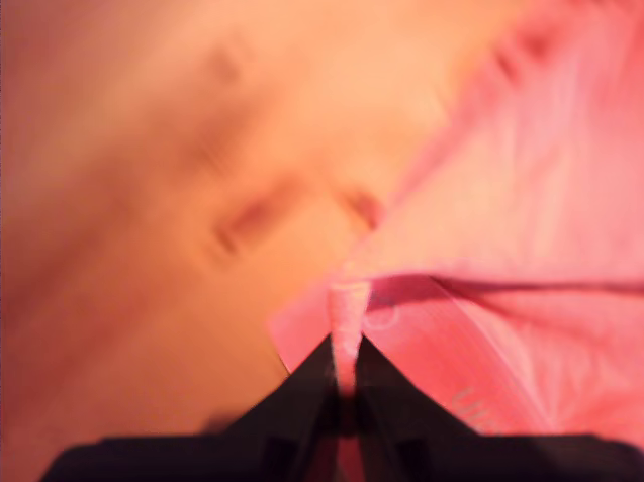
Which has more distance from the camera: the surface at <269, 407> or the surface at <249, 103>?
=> The surface at <249, 103>
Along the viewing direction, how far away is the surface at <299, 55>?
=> ~0.242 metres
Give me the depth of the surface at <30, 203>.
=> ~0.272 metres
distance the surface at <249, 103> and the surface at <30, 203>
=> ~0.143 metres
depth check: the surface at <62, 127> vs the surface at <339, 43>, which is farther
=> The surface at <62, 127>
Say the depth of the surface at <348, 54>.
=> ~0.233 metres
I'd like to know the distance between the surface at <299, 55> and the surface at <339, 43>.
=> ~0.022 metres
